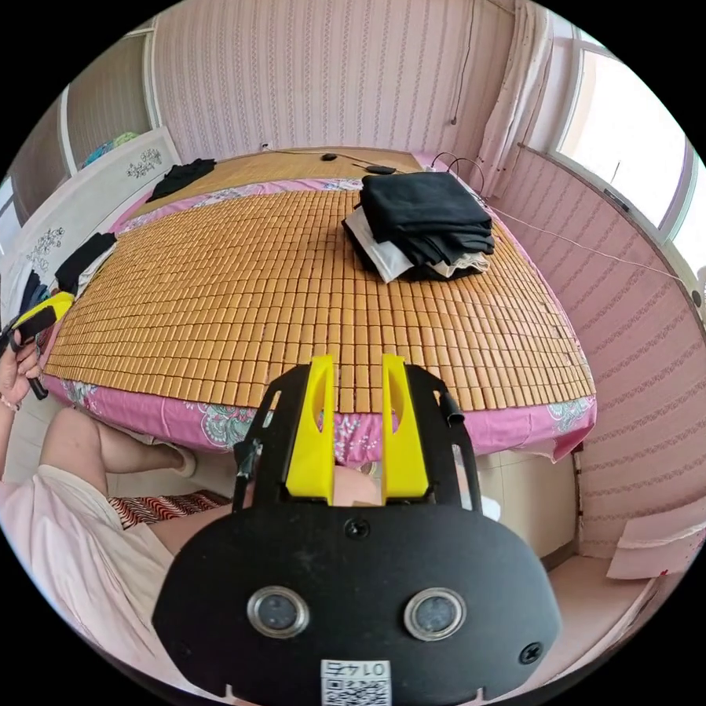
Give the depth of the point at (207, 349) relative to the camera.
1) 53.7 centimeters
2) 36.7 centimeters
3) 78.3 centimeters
2)
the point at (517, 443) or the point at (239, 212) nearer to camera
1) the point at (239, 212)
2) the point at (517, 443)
2)
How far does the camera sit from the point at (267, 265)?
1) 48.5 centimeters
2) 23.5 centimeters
1)
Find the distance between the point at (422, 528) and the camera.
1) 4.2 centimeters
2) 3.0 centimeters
1)
